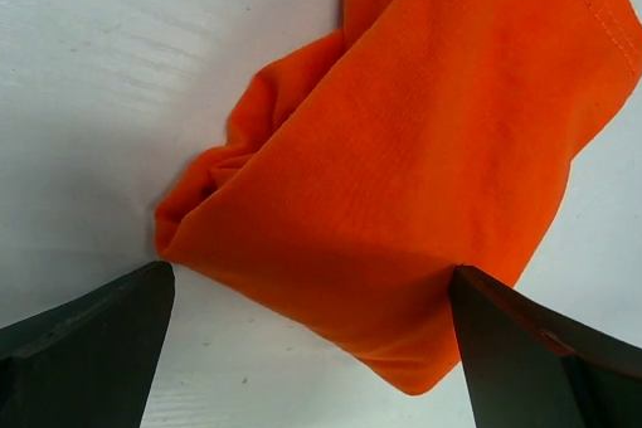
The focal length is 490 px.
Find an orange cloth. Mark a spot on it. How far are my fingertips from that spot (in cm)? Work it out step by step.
Where the fingertips would meet: at (308, 274), depth ≈ 14.9 cm
Orange cloth: at (398, 152), depth ≈ 12.7 cm
Forward = object depth - fingertip depth = 12.7 - 14.9 = -2.2 cm
Right of the fingertips ≈ 2.4 cm
Down from the fingertips ≈ -3.4 cm
Distance = sqrt(forward^2 + right^2 + down^2) = sqrt((-2.2)^2 + 2.4^2 + (-3.4)^2) = 4.7 cm
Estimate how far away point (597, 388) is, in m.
0.07
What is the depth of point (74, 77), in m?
0.12
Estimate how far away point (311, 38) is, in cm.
15.4
